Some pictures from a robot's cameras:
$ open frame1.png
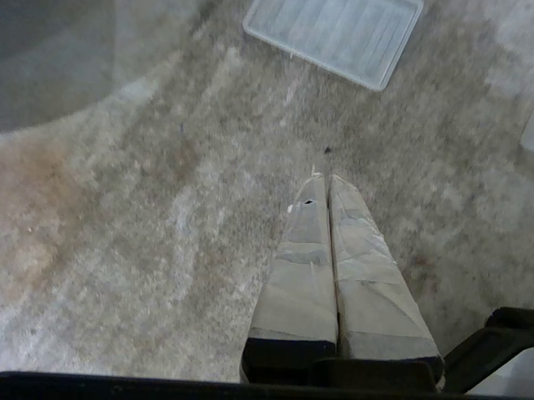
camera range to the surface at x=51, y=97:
65cm.
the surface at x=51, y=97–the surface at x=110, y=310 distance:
38cm.
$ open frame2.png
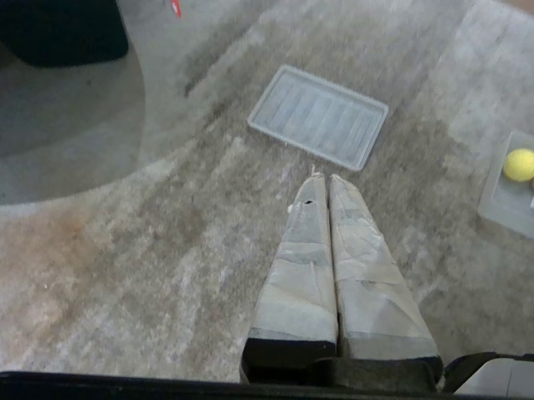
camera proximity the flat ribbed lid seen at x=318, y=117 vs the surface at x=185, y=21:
The flat ribbed lid seen at x=318, y=117.
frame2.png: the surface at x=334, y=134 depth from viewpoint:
78cm.
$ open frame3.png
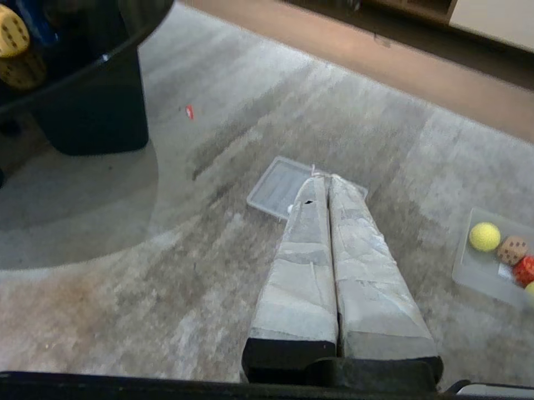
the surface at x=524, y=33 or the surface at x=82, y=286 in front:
The surface at x=82, y=286.
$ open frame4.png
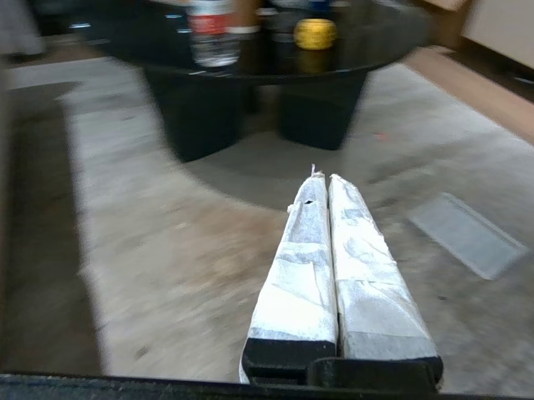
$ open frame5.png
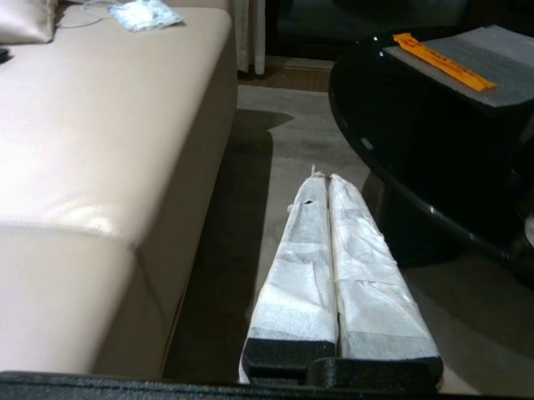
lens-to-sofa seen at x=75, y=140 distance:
53cm.
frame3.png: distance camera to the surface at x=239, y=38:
142cm.
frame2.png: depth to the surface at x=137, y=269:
69cm.
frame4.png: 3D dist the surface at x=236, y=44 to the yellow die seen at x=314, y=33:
17cm.
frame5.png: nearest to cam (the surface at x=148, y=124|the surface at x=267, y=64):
The surface at x=148, y=124.
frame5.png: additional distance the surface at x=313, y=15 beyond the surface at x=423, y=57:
88cm.
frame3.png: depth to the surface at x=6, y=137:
105cm.
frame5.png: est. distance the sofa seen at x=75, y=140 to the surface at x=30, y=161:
6cm.
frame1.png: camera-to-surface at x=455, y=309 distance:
57cm.
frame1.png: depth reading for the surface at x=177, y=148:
63cm.
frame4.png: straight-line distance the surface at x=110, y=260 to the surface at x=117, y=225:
11cm.
